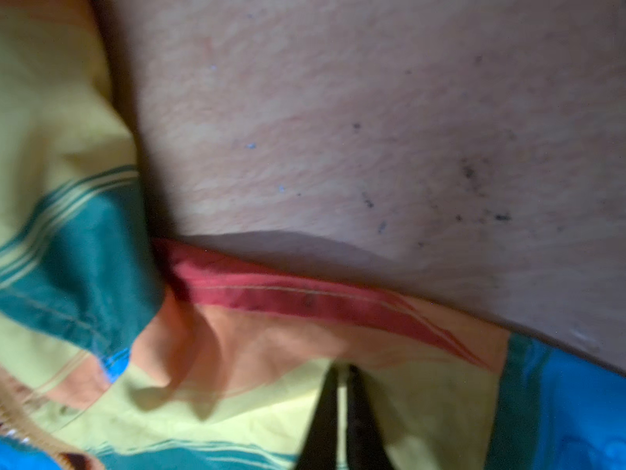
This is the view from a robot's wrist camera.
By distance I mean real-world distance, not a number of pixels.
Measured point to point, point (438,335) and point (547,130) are 6.0 cm apart.
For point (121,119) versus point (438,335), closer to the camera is point (438,335).
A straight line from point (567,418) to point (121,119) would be 17.5 cm long.
